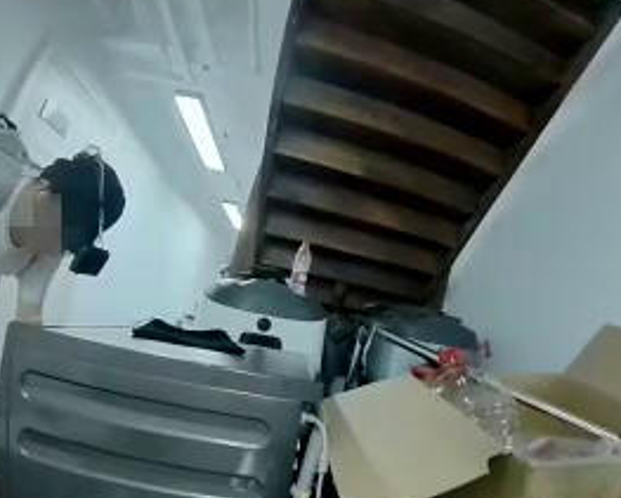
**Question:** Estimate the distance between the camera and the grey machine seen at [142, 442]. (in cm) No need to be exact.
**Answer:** 50 centimetres

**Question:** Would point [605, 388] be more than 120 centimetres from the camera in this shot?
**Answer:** no

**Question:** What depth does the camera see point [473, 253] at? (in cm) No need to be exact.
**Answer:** 230 centimetres

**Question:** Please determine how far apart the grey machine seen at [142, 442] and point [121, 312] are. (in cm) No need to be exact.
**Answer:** 317 centimetres

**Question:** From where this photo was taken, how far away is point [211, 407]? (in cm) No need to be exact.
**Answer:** 52 centimetres

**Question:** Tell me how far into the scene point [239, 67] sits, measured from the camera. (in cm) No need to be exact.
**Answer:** 257 centimetres

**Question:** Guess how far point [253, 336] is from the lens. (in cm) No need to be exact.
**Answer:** 135 centimetres

